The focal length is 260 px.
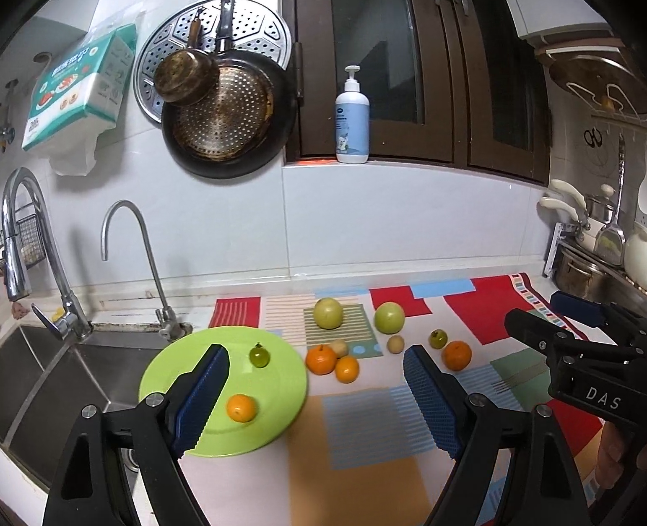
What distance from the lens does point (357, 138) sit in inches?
16.00

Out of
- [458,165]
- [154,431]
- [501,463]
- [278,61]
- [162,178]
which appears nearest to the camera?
[154,431]

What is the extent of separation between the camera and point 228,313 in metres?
0.431

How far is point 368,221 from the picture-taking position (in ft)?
1.516

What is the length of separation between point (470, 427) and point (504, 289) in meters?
0.558

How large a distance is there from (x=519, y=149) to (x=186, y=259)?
843 millimetres

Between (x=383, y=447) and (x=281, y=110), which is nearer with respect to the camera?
(x=383, y=447)

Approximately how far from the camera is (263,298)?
0.461 m

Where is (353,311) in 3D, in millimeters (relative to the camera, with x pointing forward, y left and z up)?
(442, -52, -84)

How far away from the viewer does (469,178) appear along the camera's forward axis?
0.445 m

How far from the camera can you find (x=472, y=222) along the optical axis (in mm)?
486

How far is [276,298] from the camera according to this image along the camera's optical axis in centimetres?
46.4

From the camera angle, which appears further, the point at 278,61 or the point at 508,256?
the point at 508,256

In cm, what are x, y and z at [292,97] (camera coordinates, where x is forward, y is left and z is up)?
(34.7, 4.8, 26.5)

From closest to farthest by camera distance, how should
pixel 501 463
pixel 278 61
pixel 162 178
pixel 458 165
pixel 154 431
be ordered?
pixel 154 431 < pixel 501 463 < pixel 278 61 < pixel 162 178 < pixel 458 165

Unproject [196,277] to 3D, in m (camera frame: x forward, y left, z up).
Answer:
(0.462, 0.248, -0.027)

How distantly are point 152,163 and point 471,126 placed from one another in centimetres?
66.6

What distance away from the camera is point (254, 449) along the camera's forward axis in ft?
0.634

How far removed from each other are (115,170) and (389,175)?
51.8cm

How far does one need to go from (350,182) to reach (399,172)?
93mm

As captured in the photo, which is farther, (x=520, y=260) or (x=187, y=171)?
(x=520, y=260)

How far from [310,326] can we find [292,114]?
0.344 meters

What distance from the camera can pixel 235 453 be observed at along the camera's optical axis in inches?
7.29
